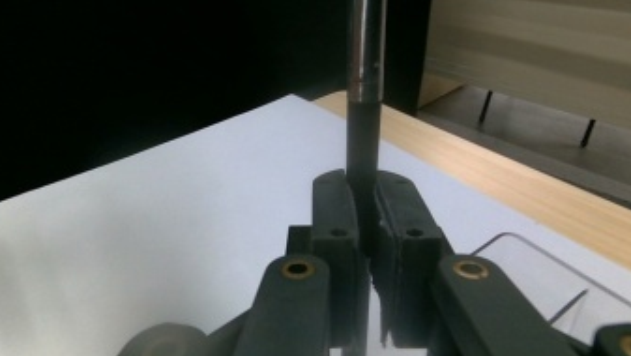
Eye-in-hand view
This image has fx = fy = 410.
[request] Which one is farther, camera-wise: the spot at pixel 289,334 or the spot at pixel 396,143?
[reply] The spot at pixel 396,143.
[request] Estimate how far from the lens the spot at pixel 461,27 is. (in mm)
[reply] Around 1478 millimeters.
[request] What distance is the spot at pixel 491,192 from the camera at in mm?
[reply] Around 417 millimeters.
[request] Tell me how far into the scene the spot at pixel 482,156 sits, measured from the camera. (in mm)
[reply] Around 472 millimeters.
